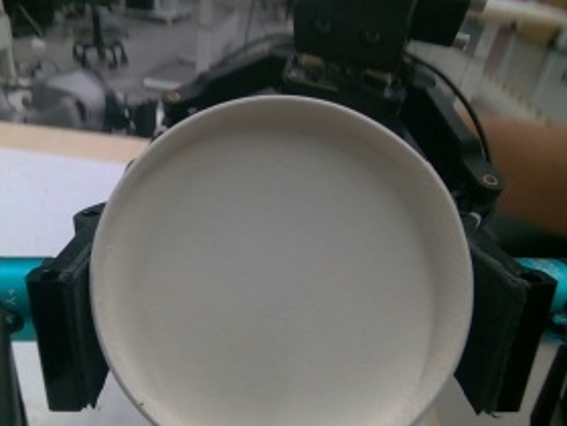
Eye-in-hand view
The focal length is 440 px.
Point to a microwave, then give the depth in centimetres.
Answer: no microwave visible
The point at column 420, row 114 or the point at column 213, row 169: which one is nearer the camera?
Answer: the point at column 213, row 169
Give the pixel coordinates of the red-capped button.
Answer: not in the image
